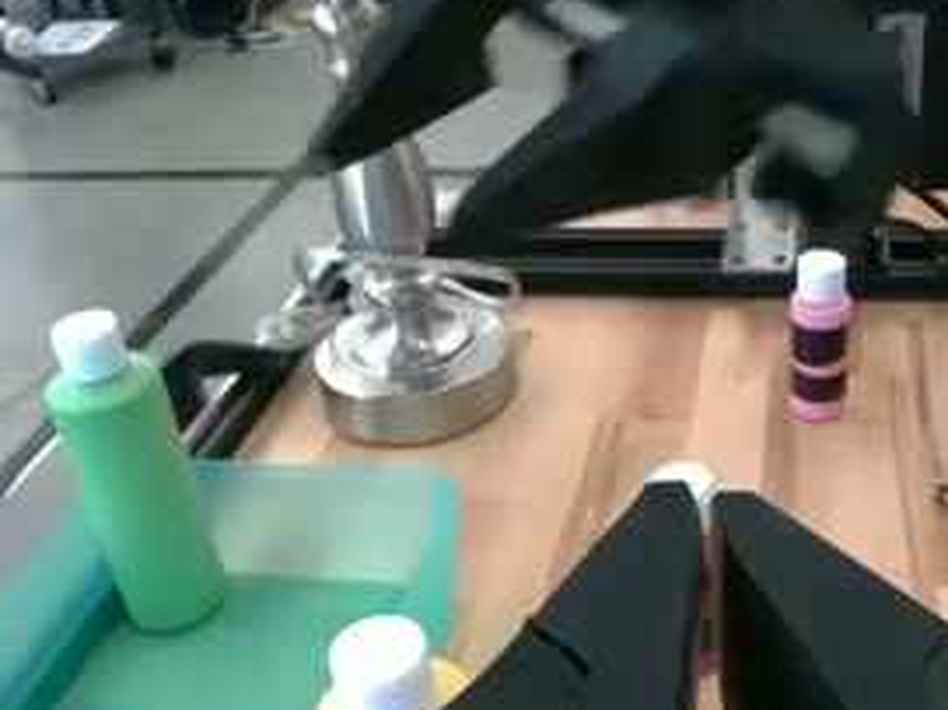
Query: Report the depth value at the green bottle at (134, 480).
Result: ~0.428 m
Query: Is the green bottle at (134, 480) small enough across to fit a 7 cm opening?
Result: Yes
